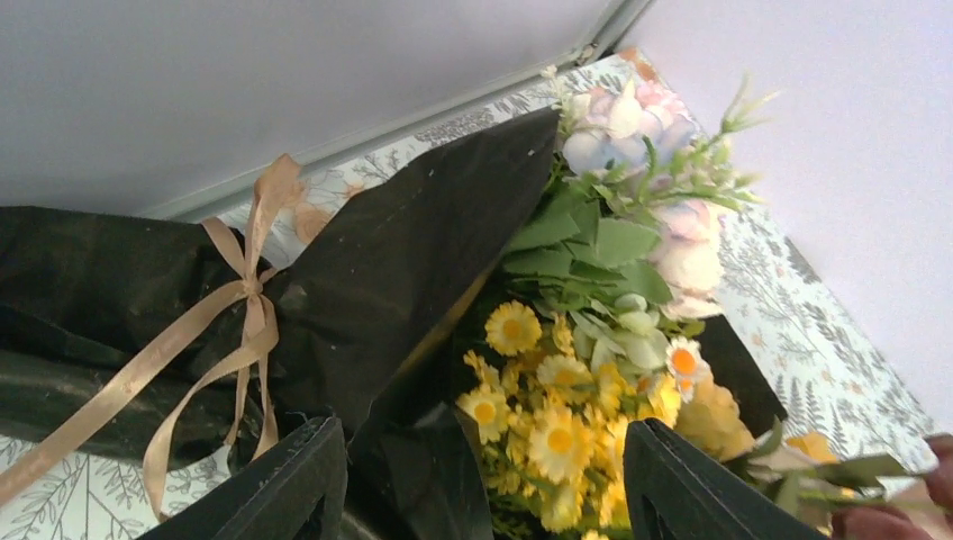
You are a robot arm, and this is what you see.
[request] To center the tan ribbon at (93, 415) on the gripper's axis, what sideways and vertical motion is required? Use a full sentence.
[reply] Aligning the claw with the tan ribbon at (93, 415) in the tool frame takes 5.8 in to the left and 2.2 in down.
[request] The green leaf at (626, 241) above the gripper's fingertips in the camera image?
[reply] Yes.
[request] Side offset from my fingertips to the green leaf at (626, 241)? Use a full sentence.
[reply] The arm's lateral step to align the jaws with the green leaf at (626, 241) is 2.2 in to the right.
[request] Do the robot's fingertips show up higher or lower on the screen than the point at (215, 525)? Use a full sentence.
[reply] The robot's fingertips are higher in the picture.
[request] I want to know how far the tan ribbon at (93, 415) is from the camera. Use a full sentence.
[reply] The range from the camera to the tan ribbon at (93, 415) is 7.2 in.
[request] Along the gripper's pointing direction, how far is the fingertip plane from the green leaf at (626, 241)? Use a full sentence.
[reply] The green leaf at (626, 241) lies ahead of the gripper tips, along the gripper axis, by 4.5 in.
